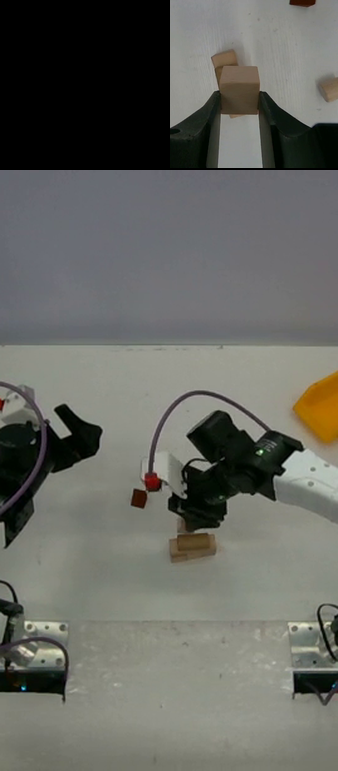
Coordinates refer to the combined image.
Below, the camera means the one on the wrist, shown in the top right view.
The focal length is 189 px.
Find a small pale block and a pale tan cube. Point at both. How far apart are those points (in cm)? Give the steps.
Small pale block: at (332, 88), depth ≈ 26.4 cm
Pale tan cube: at (238, 86), depth ≈ 13.8 cm
Offset across the image ≈ 13.1 cm
Depth offset = 26.4 − 13.8 = 12.6 cm
Straight-line distance = √(offset across the image² + depth offset²) = √(13.1² + 12.6²) = 18.2 cm
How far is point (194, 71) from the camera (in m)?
0.295
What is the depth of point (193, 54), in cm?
29.0
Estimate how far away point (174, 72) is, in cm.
29.6
